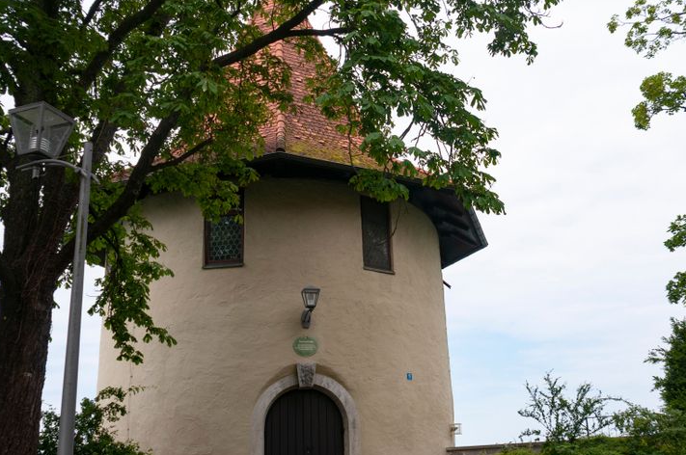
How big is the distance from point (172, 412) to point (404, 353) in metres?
4.99

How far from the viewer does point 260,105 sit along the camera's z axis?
39.6 ft

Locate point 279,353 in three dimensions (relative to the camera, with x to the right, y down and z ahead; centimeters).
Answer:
(-128, 254, 1438)

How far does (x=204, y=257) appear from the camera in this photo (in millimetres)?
15307

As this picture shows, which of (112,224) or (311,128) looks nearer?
(112,224)

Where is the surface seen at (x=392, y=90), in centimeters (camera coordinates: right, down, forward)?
(64, -177, 924)

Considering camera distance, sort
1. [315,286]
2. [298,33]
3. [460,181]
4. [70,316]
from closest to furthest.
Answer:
[70,316]
[460,181]
[298,33]
[315,286]

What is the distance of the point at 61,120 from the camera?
6930 mm

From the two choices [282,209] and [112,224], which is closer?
[112,224]

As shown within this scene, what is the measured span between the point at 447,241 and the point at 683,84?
6.90m

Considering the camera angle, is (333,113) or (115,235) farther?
(115,235)

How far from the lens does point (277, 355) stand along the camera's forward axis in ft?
47.1

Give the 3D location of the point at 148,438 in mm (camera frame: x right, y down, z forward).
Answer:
(-3991, 4328, 14689)

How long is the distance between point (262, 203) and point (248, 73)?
3.61 meters

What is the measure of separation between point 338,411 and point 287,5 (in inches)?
317

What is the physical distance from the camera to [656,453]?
36.6 feet

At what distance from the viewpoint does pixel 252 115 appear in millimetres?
12273

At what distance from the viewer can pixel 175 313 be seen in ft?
49.9

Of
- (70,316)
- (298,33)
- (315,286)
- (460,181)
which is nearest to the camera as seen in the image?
(70,316)

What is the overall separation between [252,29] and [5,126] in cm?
407

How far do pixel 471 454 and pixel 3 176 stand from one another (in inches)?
422

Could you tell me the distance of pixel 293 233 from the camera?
50.0ft

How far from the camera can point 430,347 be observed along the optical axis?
16315 millimetres
